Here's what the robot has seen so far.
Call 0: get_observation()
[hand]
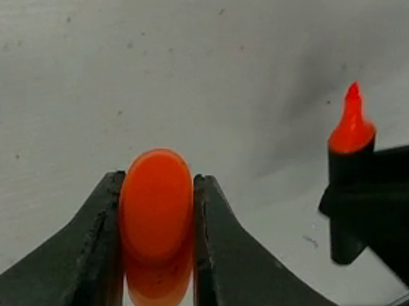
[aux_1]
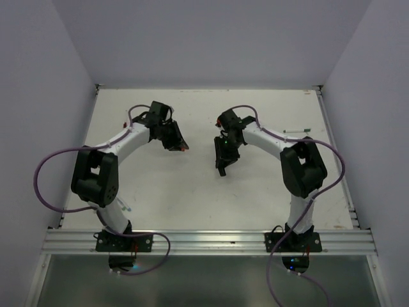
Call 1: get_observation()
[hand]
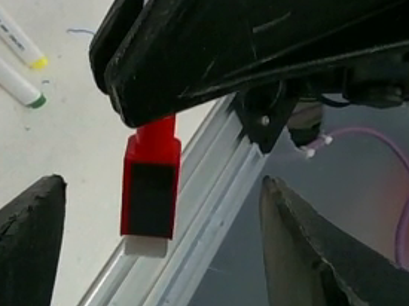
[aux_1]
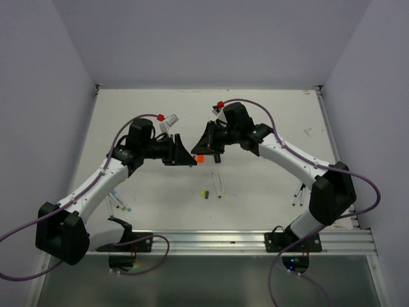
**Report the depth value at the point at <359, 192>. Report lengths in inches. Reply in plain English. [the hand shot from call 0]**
10.1 inches.

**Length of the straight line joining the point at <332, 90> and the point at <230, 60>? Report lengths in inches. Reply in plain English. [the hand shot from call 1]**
Looks like 17.3 inches.

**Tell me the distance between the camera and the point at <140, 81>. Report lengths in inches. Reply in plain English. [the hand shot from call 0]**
I'd say 9.4 inches.

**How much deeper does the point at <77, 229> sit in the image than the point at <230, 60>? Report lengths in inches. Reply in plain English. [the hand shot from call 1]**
The point at <77, 229> is 10.6 inches farther back.

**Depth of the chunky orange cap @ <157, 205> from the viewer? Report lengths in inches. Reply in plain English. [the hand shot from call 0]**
Approximately 4.8 inches.

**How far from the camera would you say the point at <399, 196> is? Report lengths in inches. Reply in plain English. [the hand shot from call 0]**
It's 9.4 inches away.

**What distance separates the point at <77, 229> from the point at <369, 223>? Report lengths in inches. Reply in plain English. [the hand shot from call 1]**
19.7 inches or so.

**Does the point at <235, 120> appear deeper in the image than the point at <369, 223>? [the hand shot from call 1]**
no

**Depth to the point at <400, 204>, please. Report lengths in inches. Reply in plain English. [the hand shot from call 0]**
The depth is 9.4 inches.

